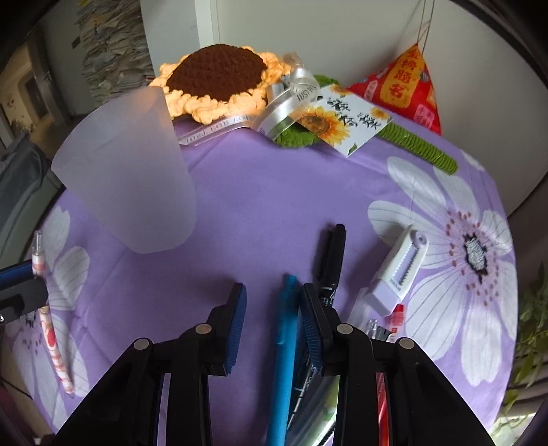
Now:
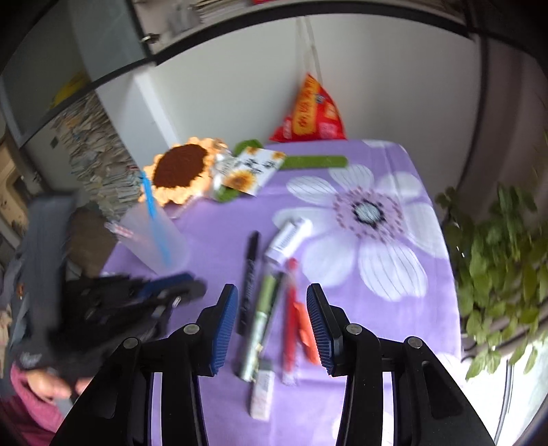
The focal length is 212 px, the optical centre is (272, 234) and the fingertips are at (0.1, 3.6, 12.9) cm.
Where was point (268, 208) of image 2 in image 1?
[360, 187]
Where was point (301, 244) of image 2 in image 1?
[414, 280]
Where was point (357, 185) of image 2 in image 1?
[466, 208]
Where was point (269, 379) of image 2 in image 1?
out of view
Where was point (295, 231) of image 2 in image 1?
[416, 257]
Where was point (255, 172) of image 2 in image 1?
[347, 121]
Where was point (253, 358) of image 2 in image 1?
out of view
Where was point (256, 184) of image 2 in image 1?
[348, 139]
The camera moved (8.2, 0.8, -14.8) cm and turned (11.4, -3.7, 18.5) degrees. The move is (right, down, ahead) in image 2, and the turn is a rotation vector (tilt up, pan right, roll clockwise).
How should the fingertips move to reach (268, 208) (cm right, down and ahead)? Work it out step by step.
In image 1: (360, 187)
Lens distortion: small
Without the rotation = (360, 187) rotated by (-11.4, 3.7, -18.5) degrees = (360, 201)
Shift in x = 360 - 268 = 92 px
Pixels from centre = 360 - 272 = 88 px
Depth = (focal length * move right - pixels from centre * move ahead) / shift = (212 * 8.2 - 88 * (-14.8)) / 92 = (1738.4 - (-1302.4)) / 92 = 3040.8 / 92 = 33.1 cm
Right of the camera = (x - centre x) * depth / focal length = (268 - 272) * 33.1 / 212 = -0.6 cm
Down from the camera = (y - centre y) * depth / focal length = (208 - 234) * 33.1 / 212 = -4.1 cm
From the fingertips = (right, down, depth) - fingertips = (-0.6, -4.1, 33.1) - (0.1, 3.6, 12.9) = (-0.7, -7.7, 20.2) cm
If I closed now, would that point be between the fingertips? no
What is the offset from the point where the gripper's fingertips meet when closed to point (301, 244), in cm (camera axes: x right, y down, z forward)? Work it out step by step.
In image 1: (414, 280)
Lens distortion: too large to triangulate
Depth by eye ~ 26.6 cm
Right of the camera ~ 3.8 cm
Down from the camera ~ 1.2 cm
From the fingertips = (right, down, depth) - fingertips = (3.8, 1.2, 26.6) - (0.1, 3.6, 12.9) = (3.7, -2.4, 13.7) cm
If I closed now, would that point be between the fingertips? no
